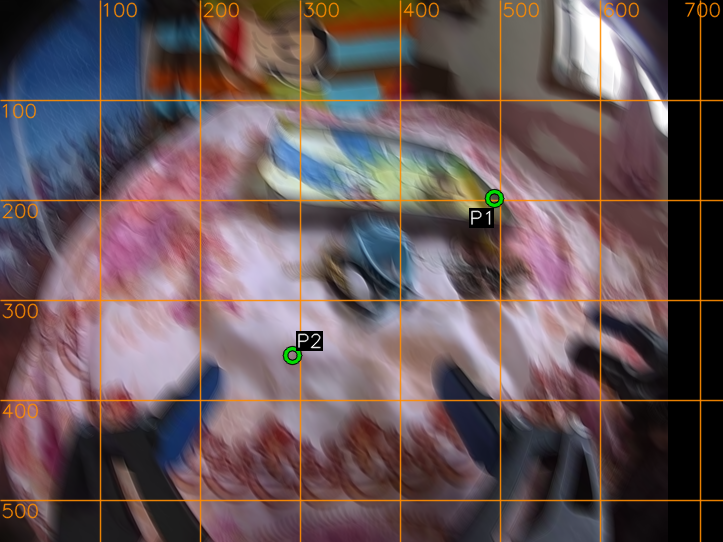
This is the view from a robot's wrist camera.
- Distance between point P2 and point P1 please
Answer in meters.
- 0.405 m
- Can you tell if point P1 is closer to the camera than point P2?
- nope
